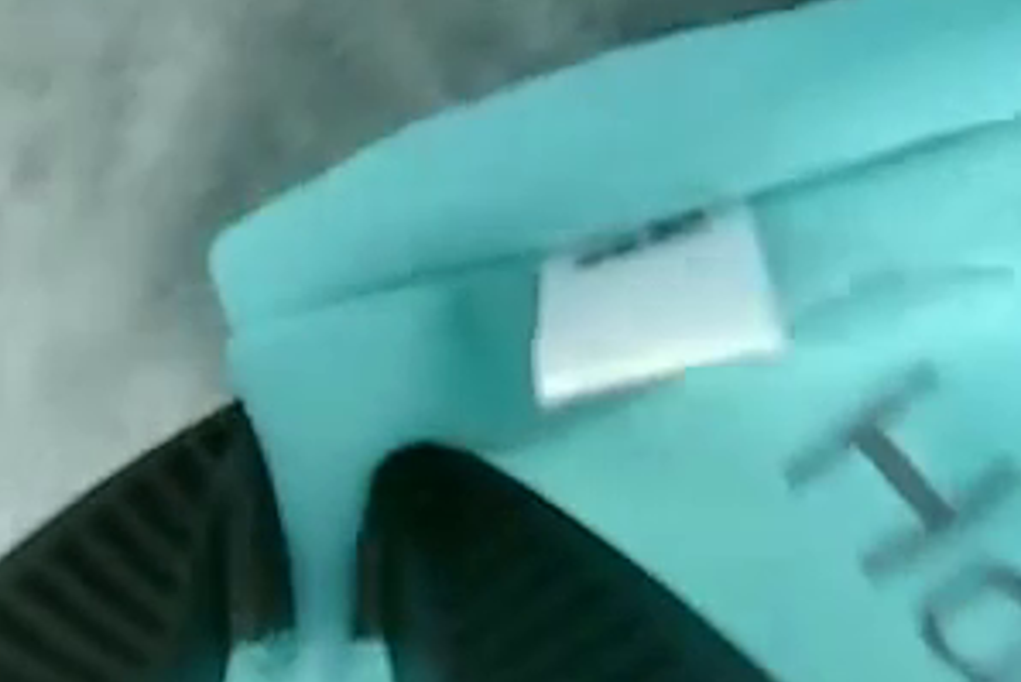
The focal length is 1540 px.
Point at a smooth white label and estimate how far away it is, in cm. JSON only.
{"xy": [656, 313], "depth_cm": 12.7}
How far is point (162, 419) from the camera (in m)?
0.187
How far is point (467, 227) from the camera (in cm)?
13.2
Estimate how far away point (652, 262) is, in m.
0.129
